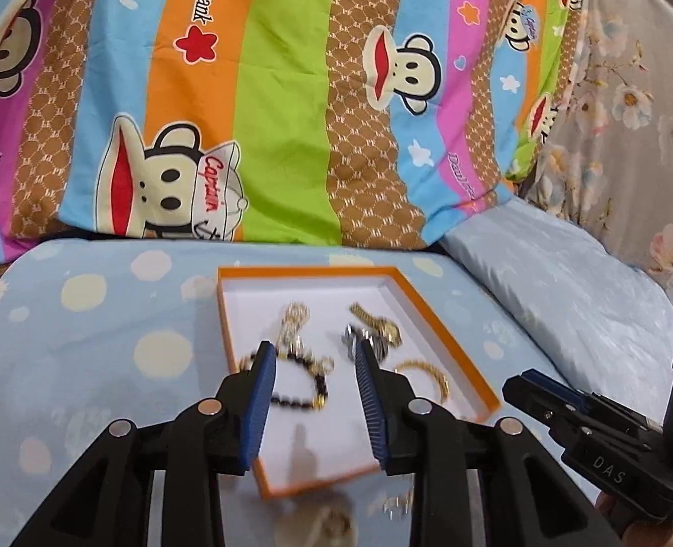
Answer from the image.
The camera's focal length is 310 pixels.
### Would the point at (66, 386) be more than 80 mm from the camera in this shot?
yes

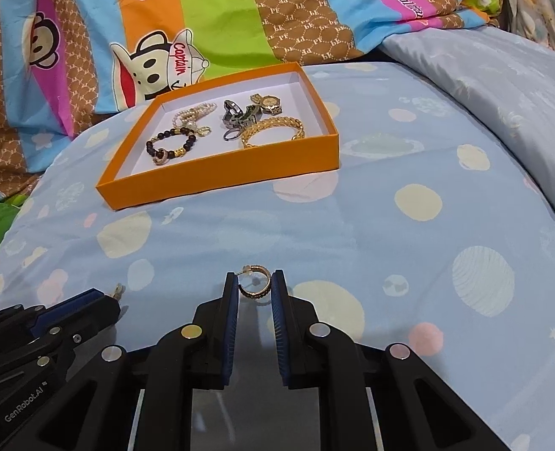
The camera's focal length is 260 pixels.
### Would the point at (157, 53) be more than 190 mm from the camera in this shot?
yes

